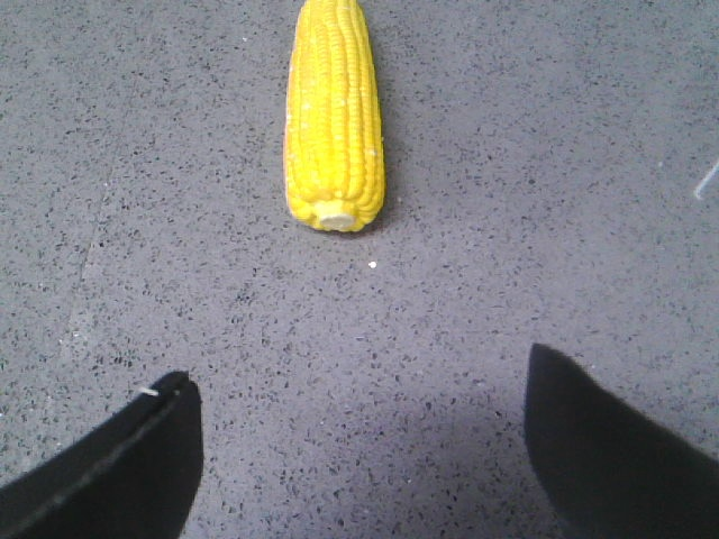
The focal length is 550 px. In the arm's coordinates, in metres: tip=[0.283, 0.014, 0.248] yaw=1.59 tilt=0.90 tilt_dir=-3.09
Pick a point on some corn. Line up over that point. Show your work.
Corn: pixel (333, 129)
Spot straight below the gripper: (383, 498)
Offset right in the image ≈ -0.018 m
Offset up in the image ≈ 0.160 m
Image right, in the arm's axes = (cos(yaw), sin(yaw)) = (cos(1.59), sin(1.59)) = (-0.019, 1.000)
Image up, in the arm's axes = (-sin(yaw), cos(yaw)) = (-1.000, -0.019)
Move = offset right × image right + offset up × image up = -0.018 × (-0.019, 1.000) + 0.160 × (-1.000, -0.019) = (-0.160, -0.021) m
New position = tip + move = (0.283, 0.014) + (-0.160, -0.021) = (0.123, -0.007) m
Distance to move = √((-0.160)² + (-0.021)²) = 0.161 m
Already lined up (within 0.02 m)? 0.161 ≥ 0.02, so no
